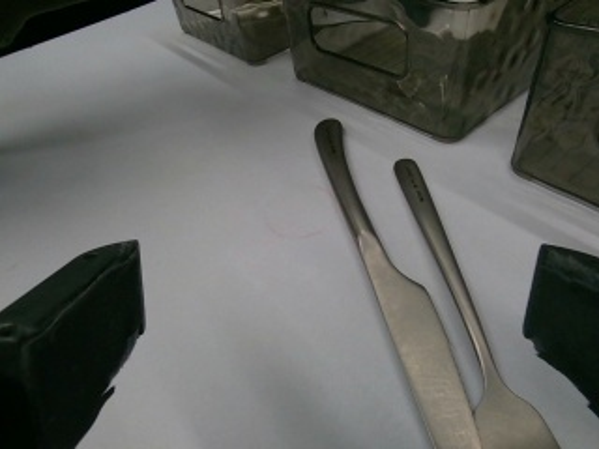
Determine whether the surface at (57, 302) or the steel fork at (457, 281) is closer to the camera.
The surface at (57, 302)
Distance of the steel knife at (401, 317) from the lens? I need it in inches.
About 6.5 inches
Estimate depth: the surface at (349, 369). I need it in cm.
About 15.4 centimeters
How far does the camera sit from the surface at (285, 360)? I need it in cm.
About 16.0 centimeters
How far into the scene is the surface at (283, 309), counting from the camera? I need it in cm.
About 17.7 centimeters
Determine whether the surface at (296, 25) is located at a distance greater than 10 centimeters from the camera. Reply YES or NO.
YES
